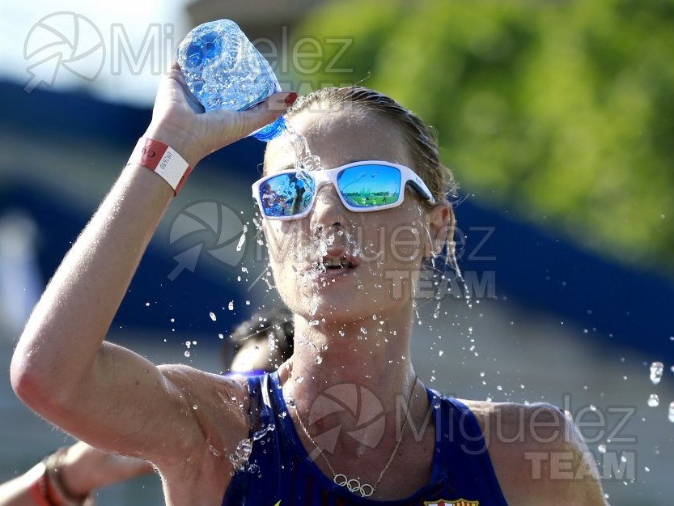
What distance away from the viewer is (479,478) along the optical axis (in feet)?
16.8

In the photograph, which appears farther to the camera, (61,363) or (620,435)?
(620,435)

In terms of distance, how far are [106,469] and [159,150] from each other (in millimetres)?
3071

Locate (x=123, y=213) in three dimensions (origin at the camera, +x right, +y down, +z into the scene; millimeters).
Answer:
(-468, -87, 4359)

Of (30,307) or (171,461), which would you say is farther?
(30,307)

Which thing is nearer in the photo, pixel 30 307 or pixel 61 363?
pixel 61 363

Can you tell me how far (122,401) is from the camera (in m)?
4.46

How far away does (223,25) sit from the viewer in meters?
5.20

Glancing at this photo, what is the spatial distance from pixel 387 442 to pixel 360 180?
0.72 m

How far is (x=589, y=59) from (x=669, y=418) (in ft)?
41.2

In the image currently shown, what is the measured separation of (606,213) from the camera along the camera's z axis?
28.8 m

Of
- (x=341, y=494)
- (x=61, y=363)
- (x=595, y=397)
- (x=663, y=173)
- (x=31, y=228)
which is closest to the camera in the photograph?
(x=61, y=363)

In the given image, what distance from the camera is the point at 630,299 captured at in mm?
16845

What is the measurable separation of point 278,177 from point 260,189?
7 cm

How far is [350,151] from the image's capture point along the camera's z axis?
5.56 meters

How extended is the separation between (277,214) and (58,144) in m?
11.4

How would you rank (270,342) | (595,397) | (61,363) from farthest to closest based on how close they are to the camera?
1. (595,397)
2. (270,342)
3. (61,363)

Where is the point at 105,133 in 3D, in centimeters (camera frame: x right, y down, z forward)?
(-189, -97, 1625)

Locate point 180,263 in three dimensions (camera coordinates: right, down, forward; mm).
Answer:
(-1140, 76, 14437)

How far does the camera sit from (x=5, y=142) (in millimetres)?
16561

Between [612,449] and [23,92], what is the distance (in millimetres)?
5534

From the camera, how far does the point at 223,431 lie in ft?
16.4

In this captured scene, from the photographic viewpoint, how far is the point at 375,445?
541 cm
